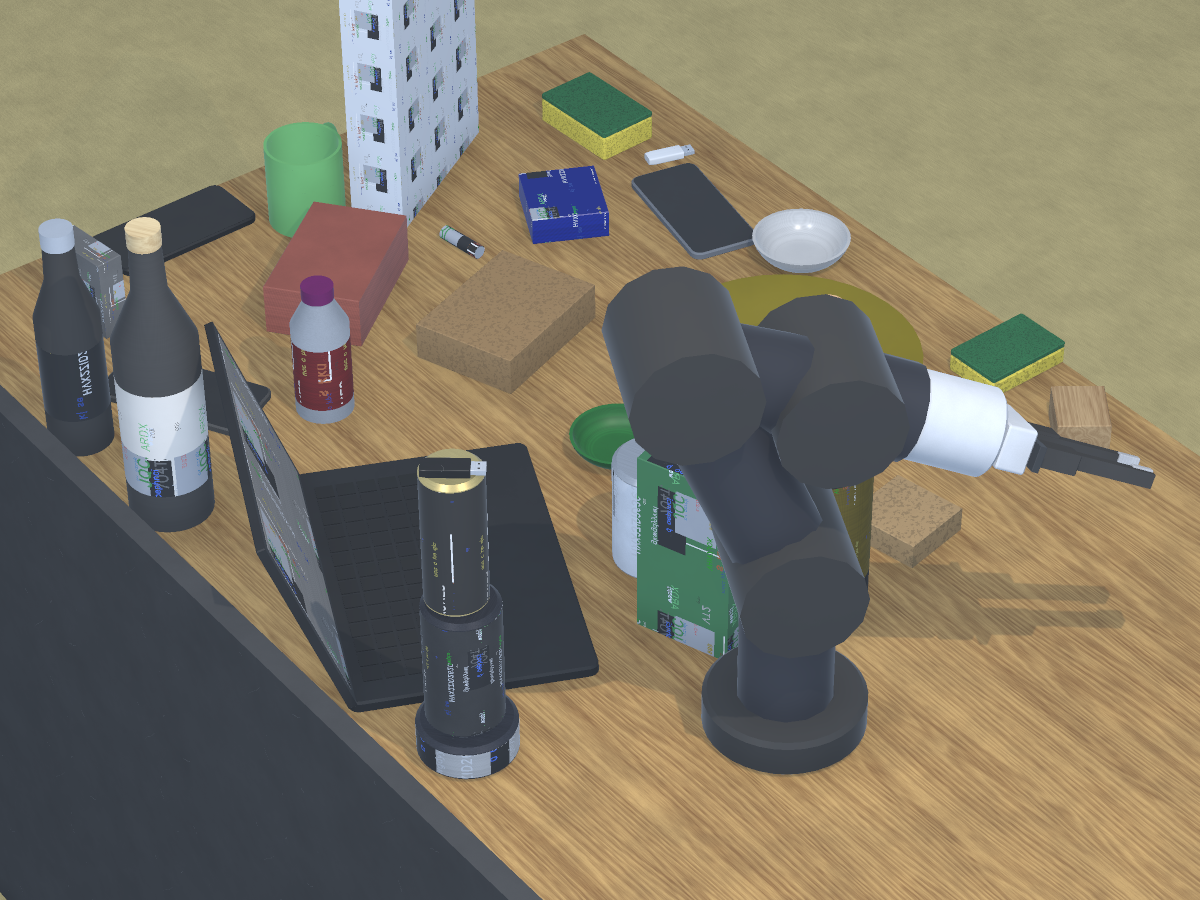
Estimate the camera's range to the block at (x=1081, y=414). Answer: Around 10.5 ft.
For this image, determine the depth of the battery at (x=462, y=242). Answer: Around 11.3 ft.
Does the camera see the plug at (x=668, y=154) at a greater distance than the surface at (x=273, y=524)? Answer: Yes.
